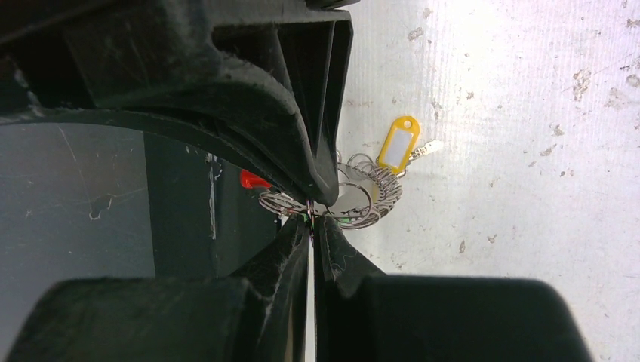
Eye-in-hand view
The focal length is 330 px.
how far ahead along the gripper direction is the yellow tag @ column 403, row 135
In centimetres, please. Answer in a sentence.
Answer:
In the gripper's forward direction, the gap from the tips to the yellow tag @ column 403, row 135 measures 11.5 cm.
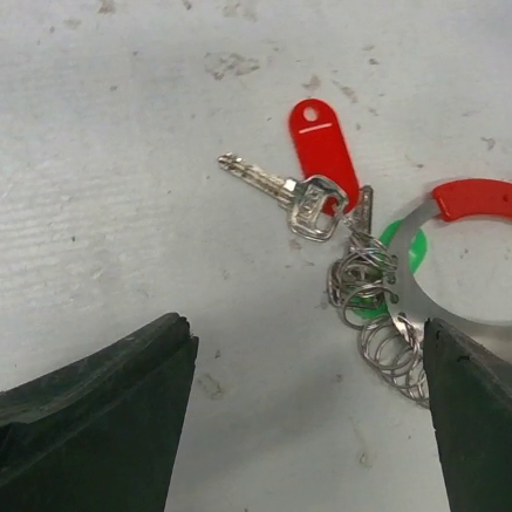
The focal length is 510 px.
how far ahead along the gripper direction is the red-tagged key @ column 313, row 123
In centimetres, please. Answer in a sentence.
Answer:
In the gripper's forward direction, the gap from the tips to the red-tagged key @ column 313, row 123 measures 9.6 cm.
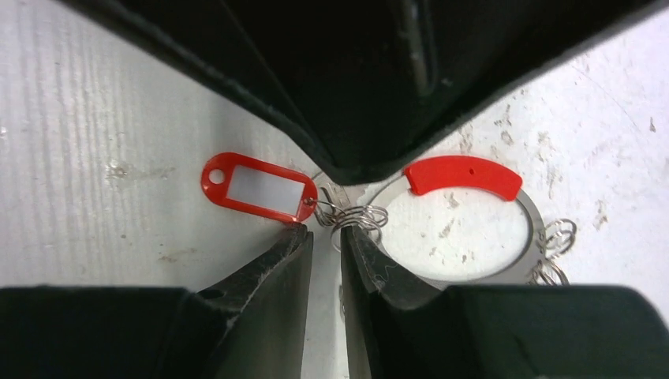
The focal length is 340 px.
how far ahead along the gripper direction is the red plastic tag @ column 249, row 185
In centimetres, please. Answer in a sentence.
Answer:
In the gripper's forward direction, the gap from the tips to the red plastic tag @ column 249, row 185 measures 1.1 cm.
